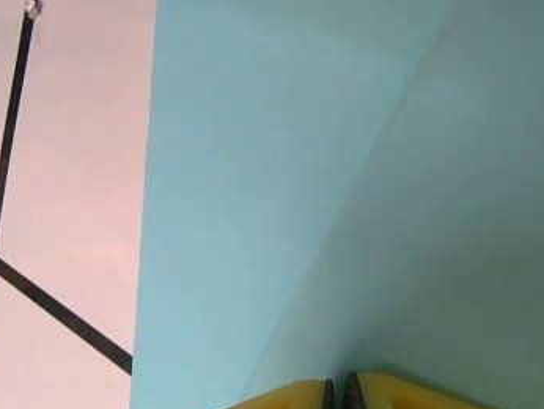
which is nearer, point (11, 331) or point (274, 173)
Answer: point (274, 173)
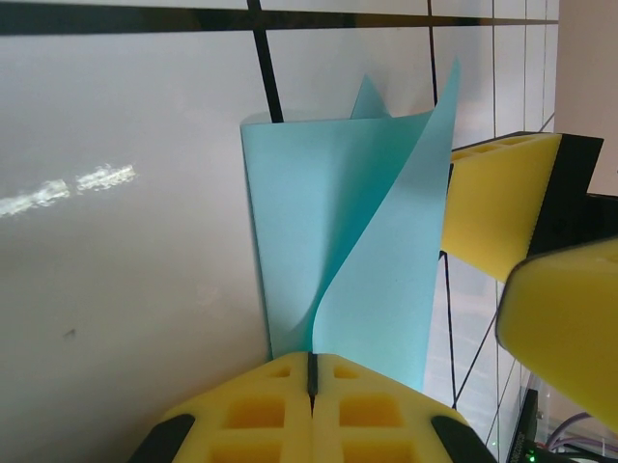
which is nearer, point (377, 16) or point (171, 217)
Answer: point (171, 217)
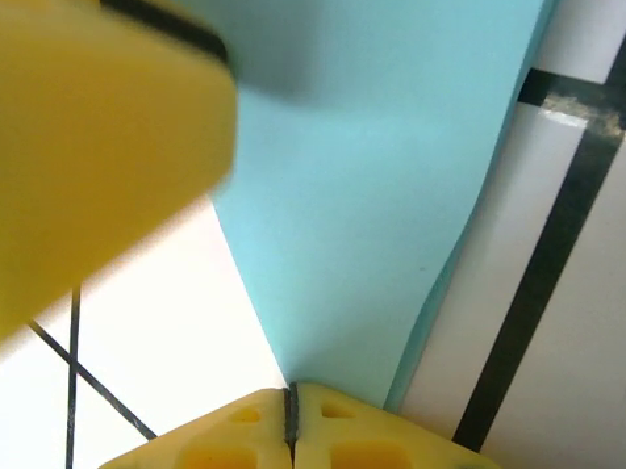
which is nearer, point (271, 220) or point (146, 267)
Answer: point (271, 220)
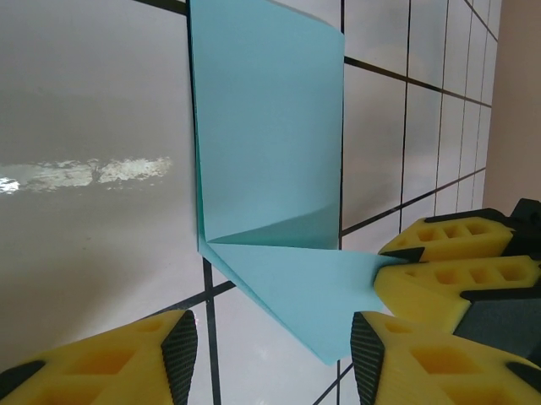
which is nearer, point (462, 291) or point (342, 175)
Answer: point (462, 291)
